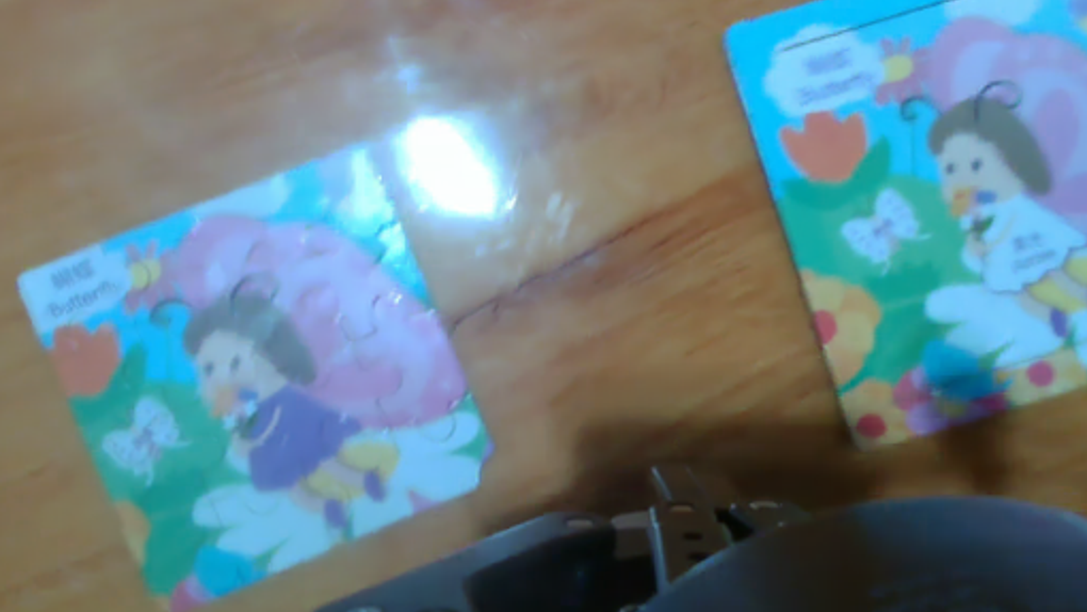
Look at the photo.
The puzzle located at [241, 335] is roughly 12.0cm across.
